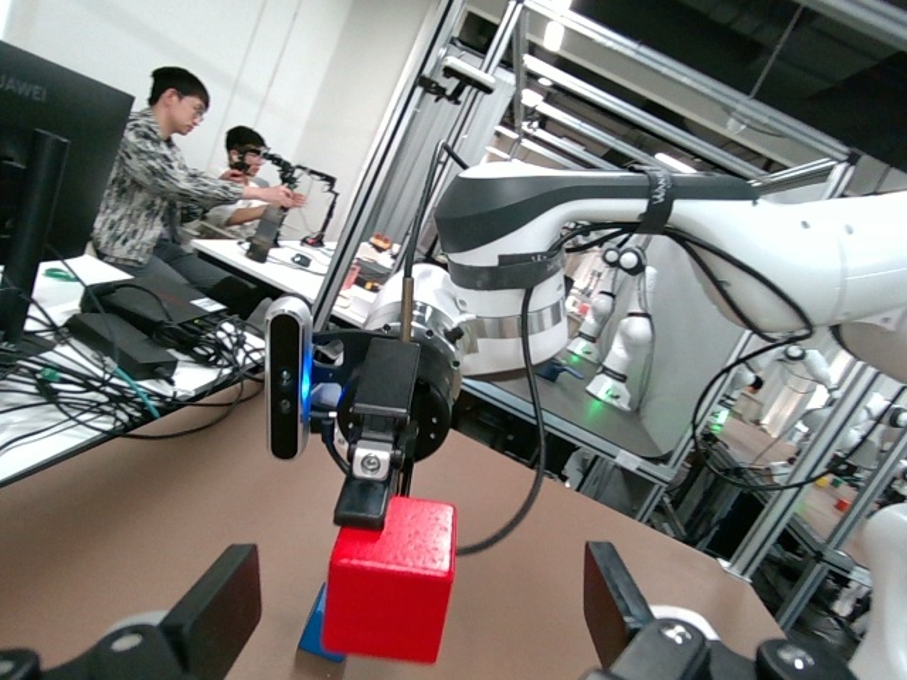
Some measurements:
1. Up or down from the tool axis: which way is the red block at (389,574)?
Down
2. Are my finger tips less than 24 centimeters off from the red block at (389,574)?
Yep
